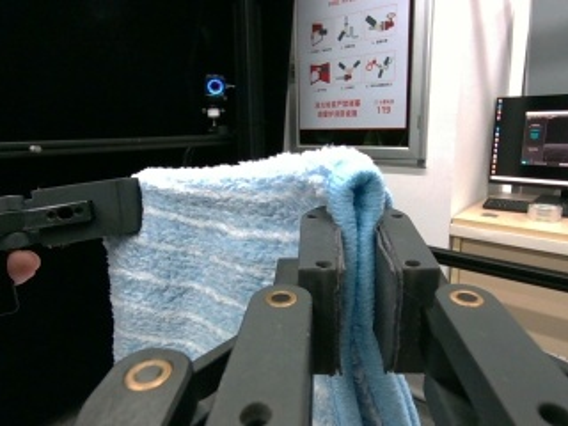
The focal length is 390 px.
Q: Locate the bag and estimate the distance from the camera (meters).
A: bag not found
Q: Next, the distance between the spot at [469, 102] and the spot at [380, 320]. Give it in meters.
A: 1.45 metres
Q: Find the towel. Give the pixel, then the depth in meters.
A: [212, 258], 0.17 metres
